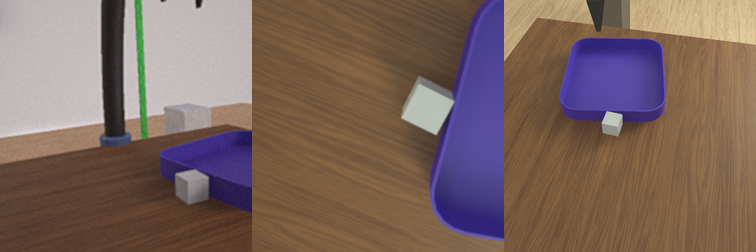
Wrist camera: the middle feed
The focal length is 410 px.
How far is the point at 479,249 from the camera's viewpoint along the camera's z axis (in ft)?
1.533

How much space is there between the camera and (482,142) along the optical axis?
420 mm

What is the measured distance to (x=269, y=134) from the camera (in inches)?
17.56

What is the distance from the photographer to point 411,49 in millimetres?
401

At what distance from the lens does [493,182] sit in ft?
1.423
